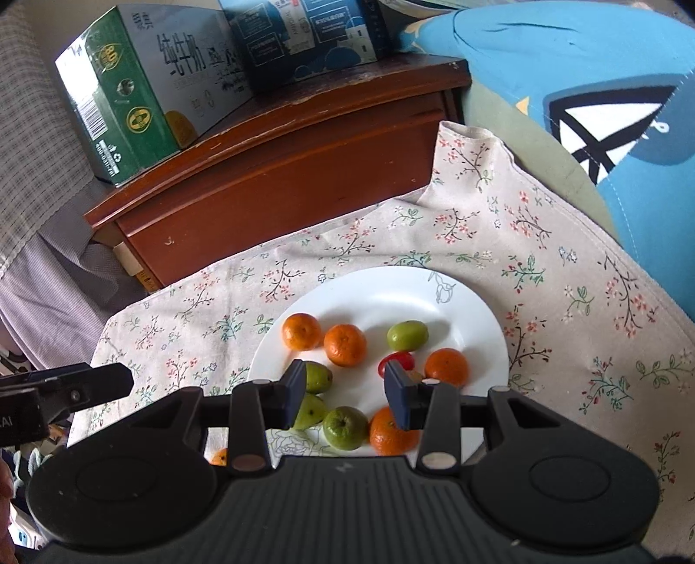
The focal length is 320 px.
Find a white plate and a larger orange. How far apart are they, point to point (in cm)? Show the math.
White plate: at (370, 298), depth: about 29.1 cm
Larger orange: at (300, 328), depth: about 26.1 cm
Difference across the image: about 6.4 cm
Depth difference = 29.1 - 26.1 = 3.0 cm
Distance = sqrt(difference across the image^2 + depth difference^2) = sqrt(6.4^2 + 3.0^2) = 7.1 cm
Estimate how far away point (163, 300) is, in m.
0.41
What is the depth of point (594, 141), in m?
0.13
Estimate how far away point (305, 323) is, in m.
0.26
